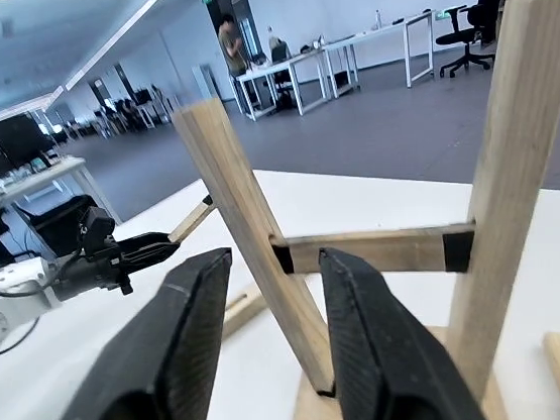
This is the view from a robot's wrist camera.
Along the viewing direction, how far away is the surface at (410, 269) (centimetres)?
The depth is 15.8 centimetres.
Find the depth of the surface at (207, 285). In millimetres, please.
Looks like 75 millimetres.
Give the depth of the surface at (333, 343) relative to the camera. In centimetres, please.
The depth is 7.7 centimetres.
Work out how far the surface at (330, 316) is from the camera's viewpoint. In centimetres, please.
Around 8.2 centimetres.
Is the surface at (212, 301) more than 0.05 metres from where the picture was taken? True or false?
True.
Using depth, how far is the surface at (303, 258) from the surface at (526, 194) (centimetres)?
Around 10.5 centimetres, point to point.
